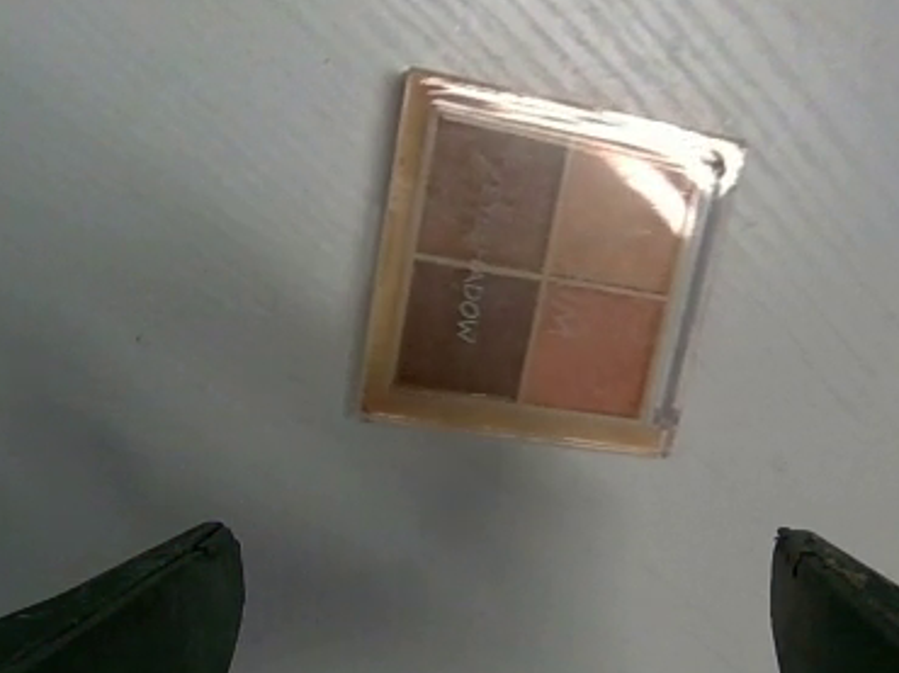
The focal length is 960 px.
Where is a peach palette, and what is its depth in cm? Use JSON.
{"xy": [550, 227], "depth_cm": 19.0}
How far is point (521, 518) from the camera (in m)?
0.213
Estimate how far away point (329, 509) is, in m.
0.203
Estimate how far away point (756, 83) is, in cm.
19.3
